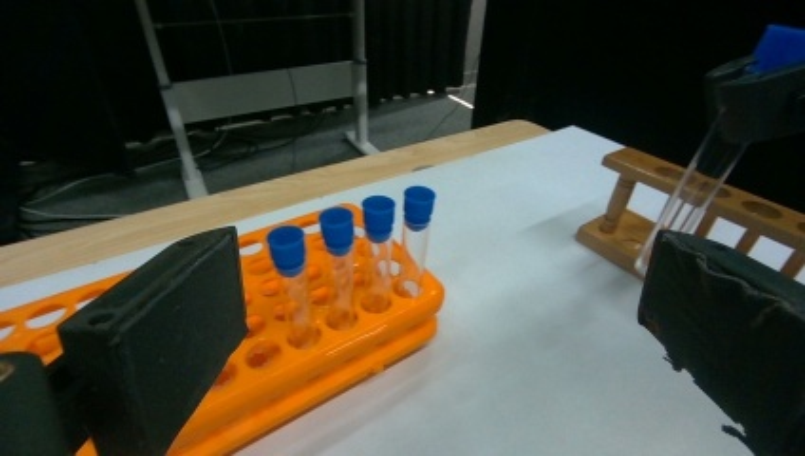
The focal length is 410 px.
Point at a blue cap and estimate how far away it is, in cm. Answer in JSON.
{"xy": [378, 204], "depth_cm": 20.0}
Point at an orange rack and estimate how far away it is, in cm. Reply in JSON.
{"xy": [278, 379], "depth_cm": 20.2}
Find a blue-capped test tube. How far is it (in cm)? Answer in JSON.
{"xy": [336, 223], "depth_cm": 19.0}
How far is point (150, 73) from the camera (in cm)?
181.9
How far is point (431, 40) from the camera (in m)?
2.373
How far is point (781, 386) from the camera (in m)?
0.059
